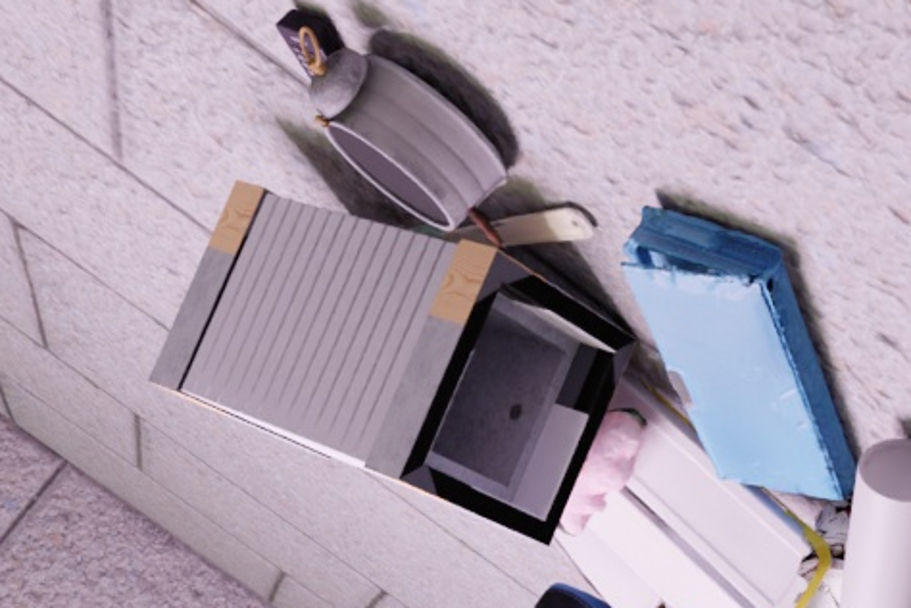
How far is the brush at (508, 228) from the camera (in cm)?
108.1
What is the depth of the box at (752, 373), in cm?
99.6
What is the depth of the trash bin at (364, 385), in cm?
111.9
